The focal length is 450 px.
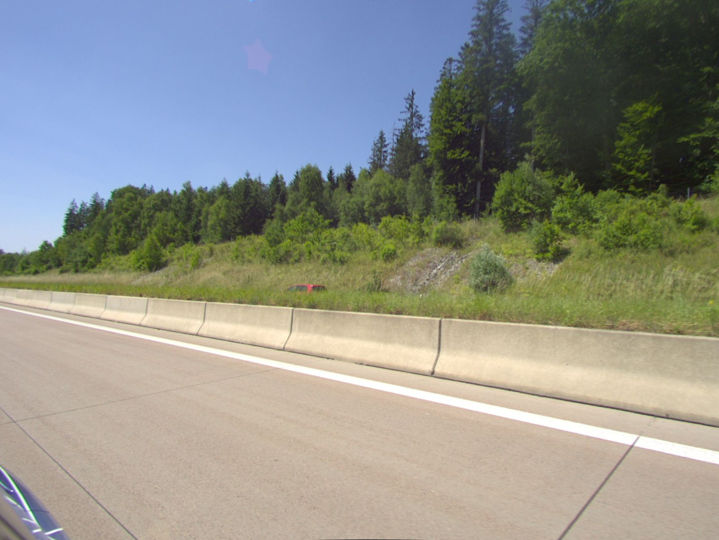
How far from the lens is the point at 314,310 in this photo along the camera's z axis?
8758 millimetres

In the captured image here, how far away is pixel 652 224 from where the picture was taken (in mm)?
32388

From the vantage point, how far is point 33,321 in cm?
1562

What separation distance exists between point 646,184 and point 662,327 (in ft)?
154

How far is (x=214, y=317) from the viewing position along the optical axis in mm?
10976

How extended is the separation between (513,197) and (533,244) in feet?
19.5

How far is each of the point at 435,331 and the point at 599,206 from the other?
35067 millimetres

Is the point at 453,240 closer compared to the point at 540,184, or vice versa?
the point at 540,184

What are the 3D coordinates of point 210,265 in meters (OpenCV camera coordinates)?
(-23.05, -0.69, 70.57)

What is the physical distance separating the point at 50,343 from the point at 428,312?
8863 millimetres

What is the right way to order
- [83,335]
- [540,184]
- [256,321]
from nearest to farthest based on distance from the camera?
[256,321] → [83,335] → [540,184]

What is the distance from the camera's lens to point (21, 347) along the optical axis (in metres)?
9.79

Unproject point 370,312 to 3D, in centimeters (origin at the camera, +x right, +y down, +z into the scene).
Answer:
(19, 73, 782)

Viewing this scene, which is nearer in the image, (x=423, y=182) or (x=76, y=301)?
(x=76, y=301)

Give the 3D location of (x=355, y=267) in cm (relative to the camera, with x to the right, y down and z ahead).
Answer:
(-33, -28, 4658)

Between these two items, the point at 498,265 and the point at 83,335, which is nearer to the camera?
the point at 83,335

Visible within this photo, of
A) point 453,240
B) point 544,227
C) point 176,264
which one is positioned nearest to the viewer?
point 544,227

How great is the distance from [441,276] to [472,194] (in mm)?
24822

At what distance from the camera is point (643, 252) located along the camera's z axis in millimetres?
29920

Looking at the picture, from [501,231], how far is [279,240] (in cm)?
3136

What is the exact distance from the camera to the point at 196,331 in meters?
11.3

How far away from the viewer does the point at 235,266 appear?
63138 mm

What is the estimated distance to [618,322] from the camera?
17.3 ft
